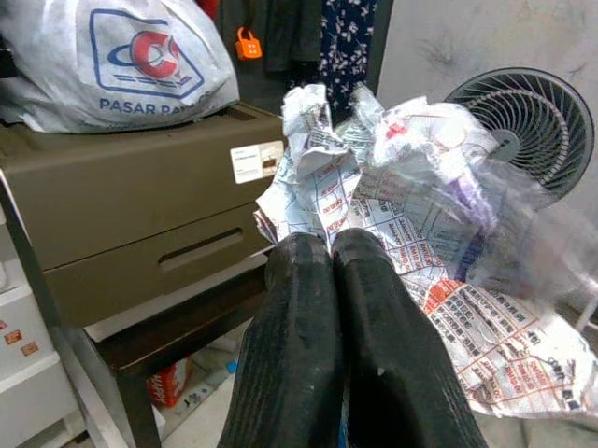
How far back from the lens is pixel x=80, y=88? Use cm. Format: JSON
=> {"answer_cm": 47.1}
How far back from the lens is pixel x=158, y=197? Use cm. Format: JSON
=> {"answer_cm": 46.8}
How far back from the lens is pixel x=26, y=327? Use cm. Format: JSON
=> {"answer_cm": 59.8}
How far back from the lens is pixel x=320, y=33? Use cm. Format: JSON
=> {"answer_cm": 108.1}
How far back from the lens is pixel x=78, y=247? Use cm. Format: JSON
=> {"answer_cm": 41.7}
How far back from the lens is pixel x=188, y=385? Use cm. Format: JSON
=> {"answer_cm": 95.8}
